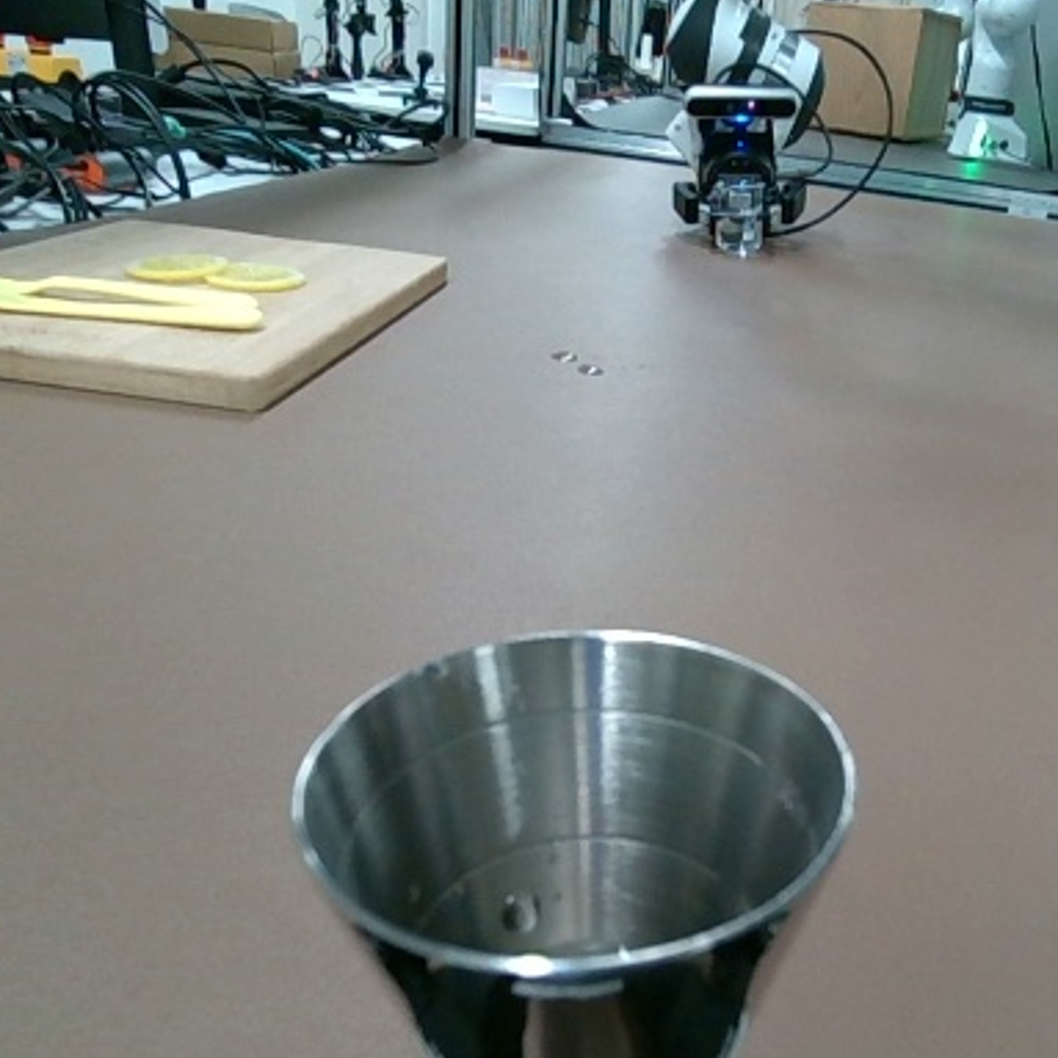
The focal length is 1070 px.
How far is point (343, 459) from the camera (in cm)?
46.0
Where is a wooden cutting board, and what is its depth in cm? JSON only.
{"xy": [363, 288], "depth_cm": 66.2}
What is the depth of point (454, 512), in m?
0.424
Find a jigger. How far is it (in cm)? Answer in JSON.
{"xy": [570, 830], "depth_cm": 13.1}
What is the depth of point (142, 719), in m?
0.285
